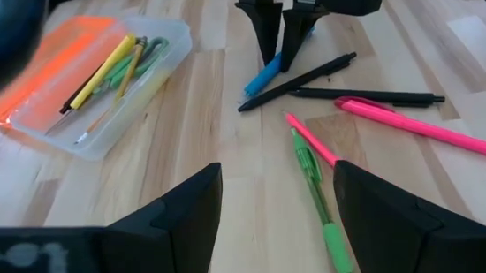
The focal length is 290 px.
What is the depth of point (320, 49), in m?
0.346
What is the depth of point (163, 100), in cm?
35.1
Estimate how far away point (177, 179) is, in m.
0.274
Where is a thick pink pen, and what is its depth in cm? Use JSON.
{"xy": [363, 108], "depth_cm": 26.7}
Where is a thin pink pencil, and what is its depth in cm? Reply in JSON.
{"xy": [324, 152], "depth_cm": 25.1}
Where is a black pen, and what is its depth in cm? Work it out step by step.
Location: (337, 64)
Opposite edges: (239, 111), (356, 55)
Span in pixels = √((356 − 239)² + (111 − 55)²) = 130 px
Real span ≈ 14.3 cm
Depth = focal length × real span ÷ span in pixels = 290 × 14.3 ÷ 130 = 31.9 cm
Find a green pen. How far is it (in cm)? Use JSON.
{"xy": [336, 245], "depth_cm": 20.1}
